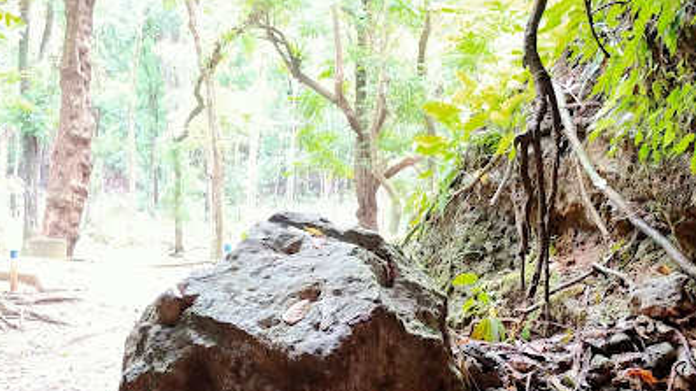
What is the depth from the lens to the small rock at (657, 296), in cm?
292.6
